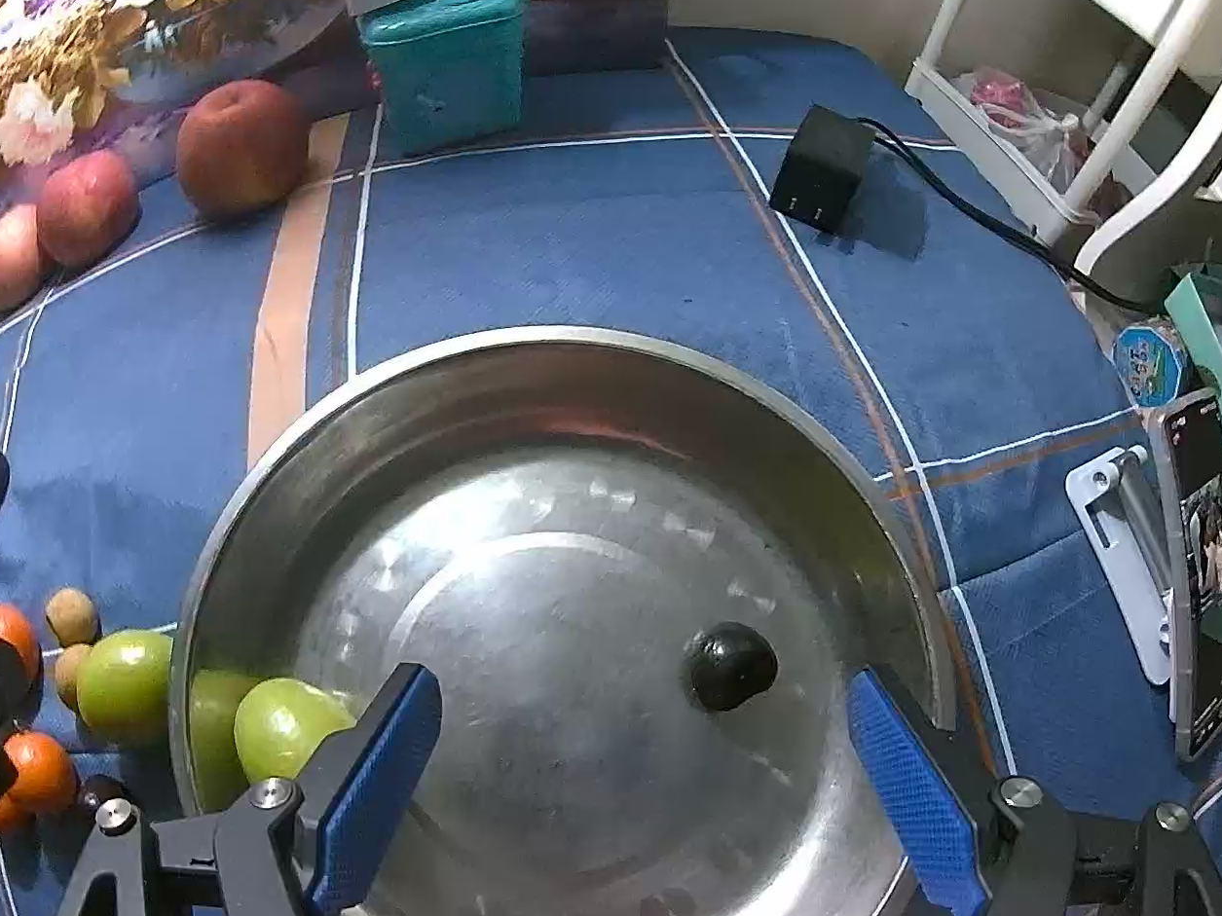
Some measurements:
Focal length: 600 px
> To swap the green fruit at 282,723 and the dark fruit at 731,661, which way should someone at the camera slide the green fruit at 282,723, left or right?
Right.
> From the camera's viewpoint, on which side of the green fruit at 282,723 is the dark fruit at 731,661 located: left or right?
Right.
